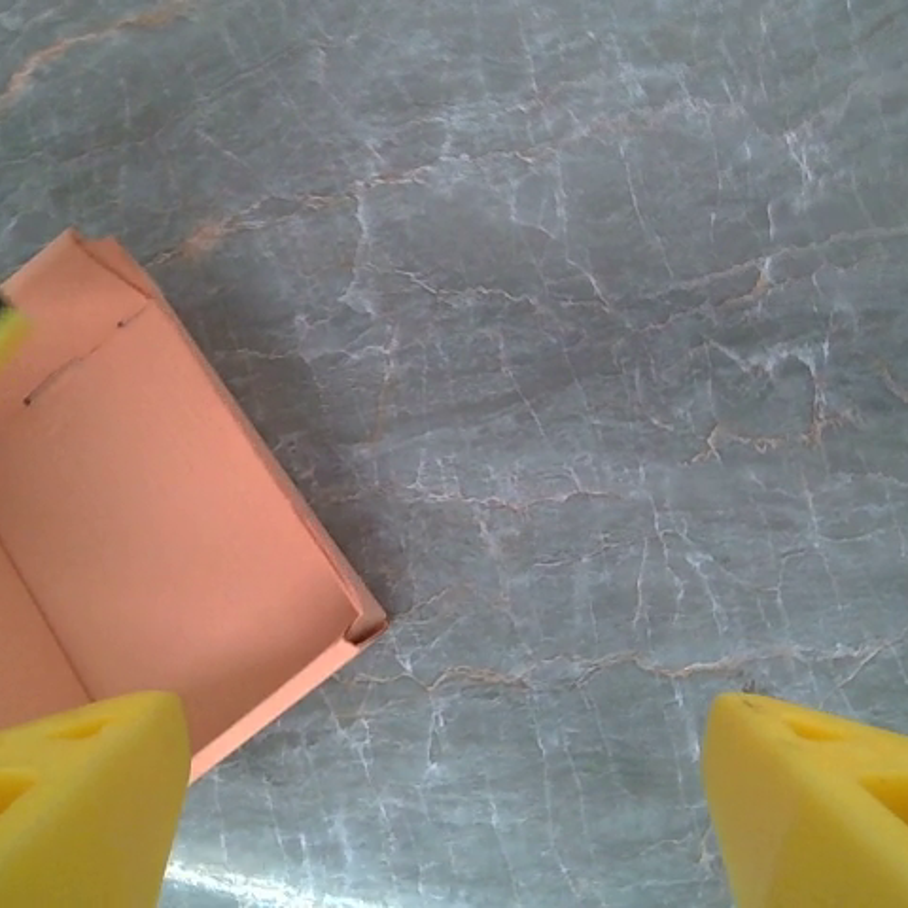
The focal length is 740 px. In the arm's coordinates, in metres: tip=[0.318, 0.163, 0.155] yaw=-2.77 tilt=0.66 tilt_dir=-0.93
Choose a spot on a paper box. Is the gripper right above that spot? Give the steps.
Paper box: at (91, 538)
Going straight down, the gripper lands at: (535, 639)
Gap right in the image ≈ -0.155 m
Gap up in the image ≈ 0.032 m
Image right, in the arm's axes = (cos(yaw), sin(yaw)) = (cos(-2.77), sin(-2.77)) = (-0.932, -0.363)
Image up, in the arm's axes = (-sin(yaw), cos(yaw)) = (0.363, -0.932)
Move = gap right * image right + gap up * image up = -0.155 * (-0.932, -0.363) + 0.032 * (0.363, -0.932) = (0.156, 0.026) m
Target = tip + move = (0.318, 0.163) + (0.156, 0.026) = (0.474, 0.189) m
Distance to move = sqrt(0.156^2 + 0.026^2) = 0.158 m
Lined up (within 0.02 m)? 0.158 >= 0.02, so no
